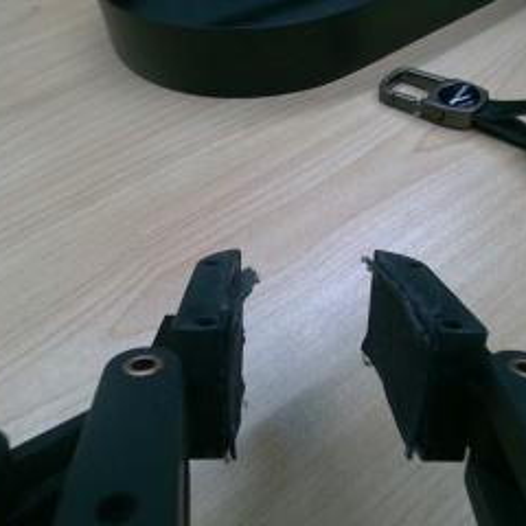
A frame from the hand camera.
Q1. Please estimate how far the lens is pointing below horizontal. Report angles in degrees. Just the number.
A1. 54

